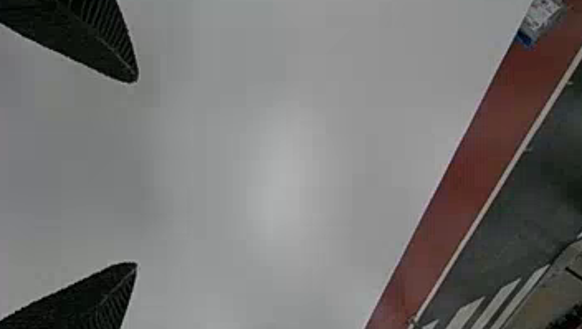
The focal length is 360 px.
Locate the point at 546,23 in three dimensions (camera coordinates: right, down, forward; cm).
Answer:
(117.1, -64.6, 168.1)

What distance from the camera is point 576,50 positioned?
2307mm

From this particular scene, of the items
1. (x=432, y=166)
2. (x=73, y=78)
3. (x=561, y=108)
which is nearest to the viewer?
(x=73, y=78)

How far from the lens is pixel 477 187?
8.529 ft

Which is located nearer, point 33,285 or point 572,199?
point 33,285

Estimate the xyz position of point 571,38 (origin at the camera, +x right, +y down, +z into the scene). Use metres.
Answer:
(1.672, -0.751, 2.191)

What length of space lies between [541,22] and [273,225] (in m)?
1.872

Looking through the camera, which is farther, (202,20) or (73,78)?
(202,20)

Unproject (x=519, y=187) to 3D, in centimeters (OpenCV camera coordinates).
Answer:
(193.0, 19.6, 306.0)

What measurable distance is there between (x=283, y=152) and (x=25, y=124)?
19.1 cm

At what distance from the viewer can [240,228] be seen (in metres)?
0.344

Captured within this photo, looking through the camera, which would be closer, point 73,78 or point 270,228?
point 73,78

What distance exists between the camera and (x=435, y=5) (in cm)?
32.6

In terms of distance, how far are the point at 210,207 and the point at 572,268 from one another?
25.917 feet

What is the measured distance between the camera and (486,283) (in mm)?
4101

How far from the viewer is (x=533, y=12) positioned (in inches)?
65.28

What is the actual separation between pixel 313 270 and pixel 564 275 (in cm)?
772.1

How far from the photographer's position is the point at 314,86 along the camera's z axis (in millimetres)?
303

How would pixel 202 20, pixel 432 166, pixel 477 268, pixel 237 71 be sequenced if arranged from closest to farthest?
pixel 202 20 < pixel 237 71 < pixel 432 166 < pixel 477 268

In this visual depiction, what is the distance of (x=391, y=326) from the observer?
3236 millimetres

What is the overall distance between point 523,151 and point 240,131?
2990mm

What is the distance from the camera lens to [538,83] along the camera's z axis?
2.267 metres

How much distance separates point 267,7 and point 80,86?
130mm
